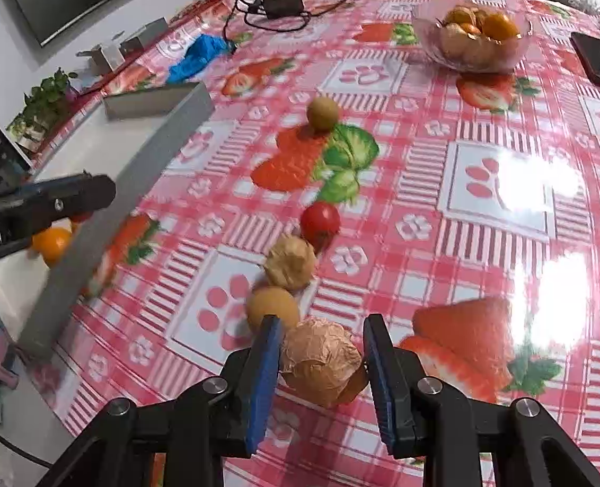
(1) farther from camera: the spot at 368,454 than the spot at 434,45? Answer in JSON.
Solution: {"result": false}
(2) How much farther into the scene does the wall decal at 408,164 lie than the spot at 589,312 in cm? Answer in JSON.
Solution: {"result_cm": null}
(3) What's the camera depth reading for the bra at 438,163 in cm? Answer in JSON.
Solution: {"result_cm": null}
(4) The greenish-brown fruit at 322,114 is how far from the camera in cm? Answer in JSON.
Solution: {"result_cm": 22.6}
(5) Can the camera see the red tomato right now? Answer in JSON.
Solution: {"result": true}
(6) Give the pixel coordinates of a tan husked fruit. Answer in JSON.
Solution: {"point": [322, 361]}
